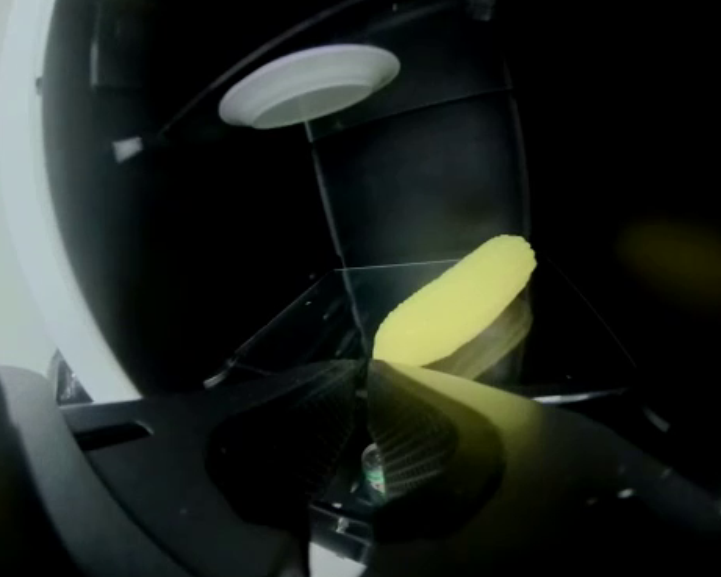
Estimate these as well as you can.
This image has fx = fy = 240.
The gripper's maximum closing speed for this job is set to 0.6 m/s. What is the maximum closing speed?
0.6 m/s
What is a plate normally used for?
A plate is normally used for serving and holding food.
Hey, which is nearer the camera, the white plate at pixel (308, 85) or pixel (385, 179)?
white plate at pixel (308, 85)
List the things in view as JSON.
["plate", "yellow elongated object", "dark gripper fingers", "dark surface", "curved white edge"]
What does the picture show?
A dark gripper is close to a long, rounded yellow object on a dark, shiny surface, with a white plate further back.
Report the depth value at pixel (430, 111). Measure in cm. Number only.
23.5
